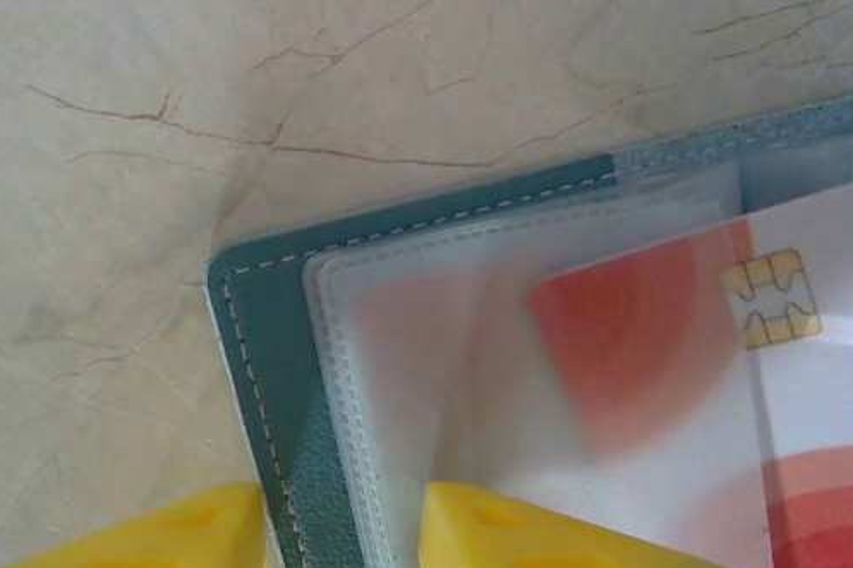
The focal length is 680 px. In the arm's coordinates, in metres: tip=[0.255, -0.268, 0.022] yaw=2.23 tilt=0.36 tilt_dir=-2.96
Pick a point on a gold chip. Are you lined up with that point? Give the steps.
Gold chip: at (773, 299)
Spot straight below the gripper: (338, 502)
Gap right in the picture ≈ 0.057 m
Gap up in the picture ≈ 0.030 m
Picture right, in the arm's axes = (cos(yaw), sin(yaw)) = (cos(2.23), sin(2.23)) = (-0.612, 0.790)
Picture up, in the arm's axes = (-sin(yaw), cos(yaw)) = (-0.790, -0.612)
Move = gap right * picture right + gap up * picture up = 0.057 * (-0.612, 0.790) + 0.030 * (-0.790, -0.612) = (-0.059, 0.027) m
Goal = tip + move = (0.255, -0.268) + (-0.059, 0.027) = (0.196, -0.241) m
Distance to move = sqrt((-0.059)^2 + 0.027^2) = 0.065 m
Lined up (within 0.02 m)? 0.065 >= 0.02, so no
